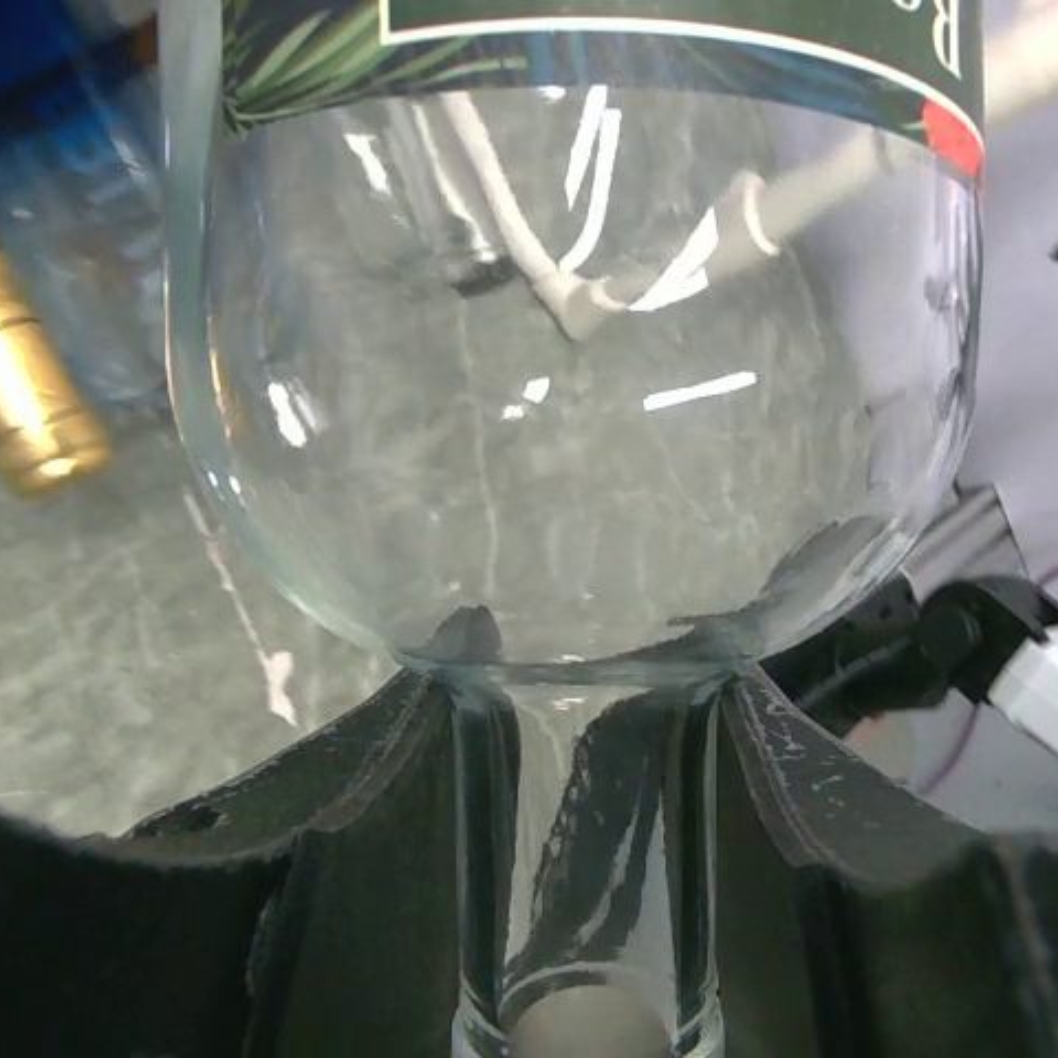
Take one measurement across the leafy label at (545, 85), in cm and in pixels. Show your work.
Physical size ≈ 6.9 cm
Edges: (223, 85), (979, 85)
Size in the image = 979 − 223 = 756 px
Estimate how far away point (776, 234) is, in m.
0.079
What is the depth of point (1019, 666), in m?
0.551
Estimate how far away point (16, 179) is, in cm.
36.6
